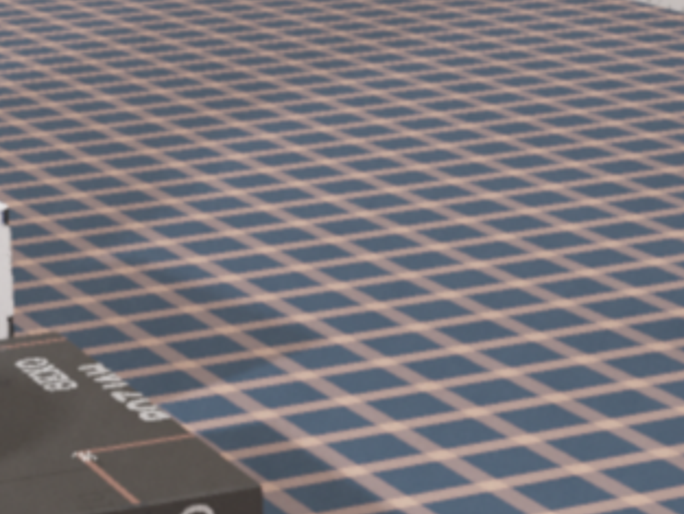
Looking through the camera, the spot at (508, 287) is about 97 centimetres away.
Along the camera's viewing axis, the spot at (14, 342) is 74 centimetres out.
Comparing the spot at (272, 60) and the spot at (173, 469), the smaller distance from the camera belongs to the spot at (173, 469).
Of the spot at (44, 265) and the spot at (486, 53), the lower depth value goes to the spot at (44, 265).
